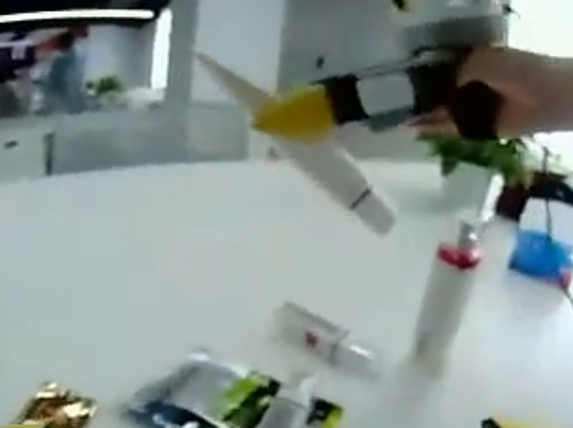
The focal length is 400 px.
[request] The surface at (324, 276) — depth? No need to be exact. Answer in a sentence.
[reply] The distance from the camera to the surface at (324, 276) is 22 inches.
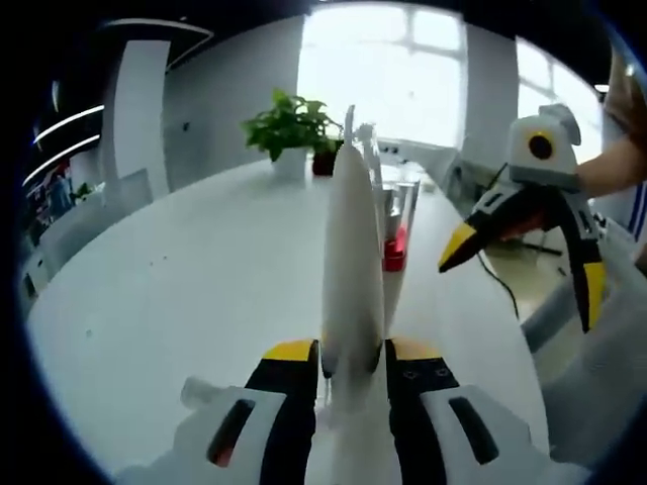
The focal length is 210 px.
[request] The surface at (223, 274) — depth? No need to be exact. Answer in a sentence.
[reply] The distance from the camera to the surface at (223, 274) is 11 inches.
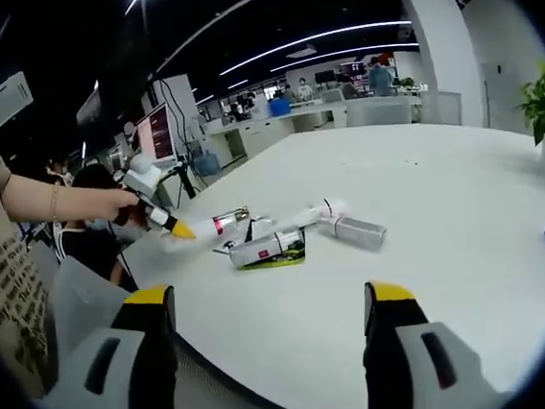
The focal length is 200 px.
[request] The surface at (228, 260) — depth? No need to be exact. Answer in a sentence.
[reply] The distance from the camera to the surface at (228, 260) is 14 inches.
